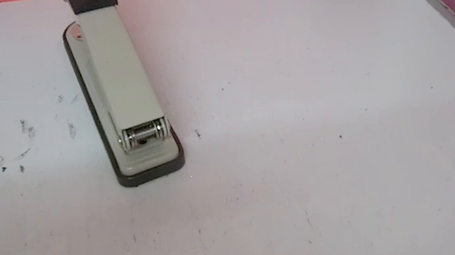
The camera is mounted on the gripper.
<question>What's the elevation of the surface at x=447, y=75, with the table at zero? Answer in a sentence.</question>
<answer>Its height is 0.0in.</answer>
